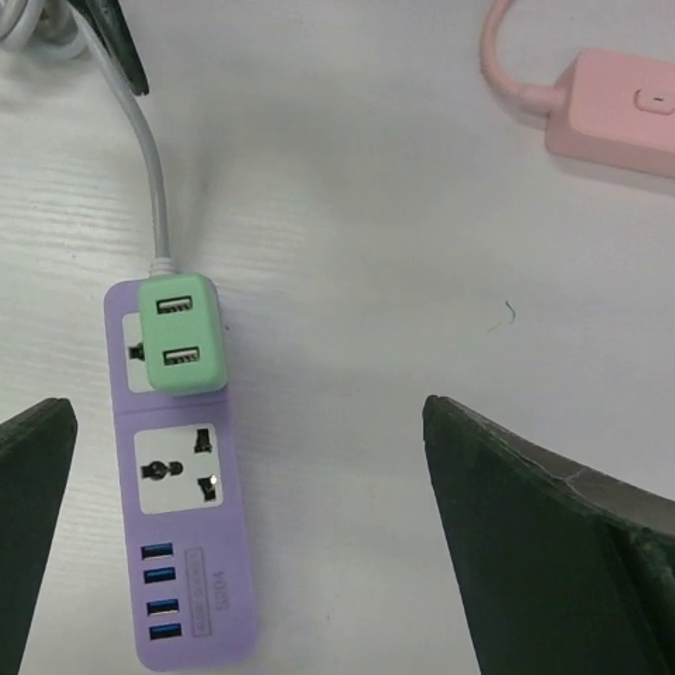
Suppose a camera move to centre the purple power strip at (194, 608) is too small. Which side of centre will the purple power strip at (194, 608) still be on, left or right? Left.
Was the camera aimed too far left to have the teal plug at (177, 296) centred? No.
